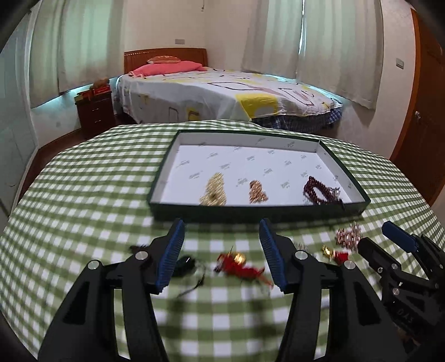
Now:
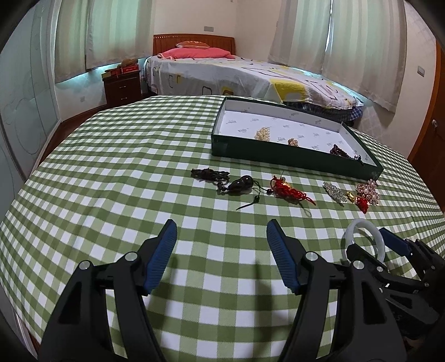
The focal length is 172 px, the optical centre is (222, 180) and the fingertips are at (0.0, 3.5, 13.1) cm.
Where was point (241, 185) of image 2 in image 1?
[182, 267]
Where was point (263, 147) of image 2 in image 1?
[211, 209]
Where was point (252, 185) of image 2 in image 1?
[195, 265]
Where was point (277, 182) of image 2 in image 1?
[225, 260]
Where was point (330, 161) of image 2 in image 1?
[300, 213]
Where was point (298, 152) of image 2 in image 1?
[256, 210]
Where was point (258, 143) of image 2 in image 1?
[201, 209]
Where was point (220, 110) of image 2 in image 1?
[168, 152]
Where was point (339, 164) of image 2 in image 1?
[313, 210]
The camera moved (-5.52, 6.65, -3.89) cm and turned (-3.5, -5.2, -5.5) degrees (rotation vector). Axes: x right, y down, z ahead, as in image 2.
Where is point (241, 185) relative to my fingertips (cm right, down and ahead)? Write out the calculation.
Match in image 1: (182, 267)
Lens distortion: too large to triangulate
Depth ≈ 19.3 cm
Right of the camera = (x - centre x) · depth / focal length = (241 - 222) · 19.3 / 172 = 2.1 cm
Down from the camera = (y - centre y) · depth / focal length = (185 - 180) · 19.3 / 172 = 0.6 cm
From the fingertips = (right, down, depth) - fingertips = (2.1, 0.6, 19.3) - (0.0, 3.5, 13.1) = (2.1, -2.9, 6.2) cm
Between the fingers? no
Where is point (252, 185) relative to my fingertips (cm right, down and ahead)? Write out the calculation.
Match in image 1: (195, 265)
Lens distortion: too large to triangulate
Depth ≈ 19.7 cm
Right of the camera = (x - centre x) · depth / focal length = (252 - 222) · 19.7 / 172 = 3.4 cm
Down from the camera = (y - centre y) · depth / focal length = (185 - 180) · 19.7 / 172 = 0.6 cm
From the fingertips = (right, down, depth) - fingertips = (3.4, 0.6, 19.7) - (0.0, 3.5, 13.1) = (3.4, -2.9, 6.6) cm
Between the fingers? no
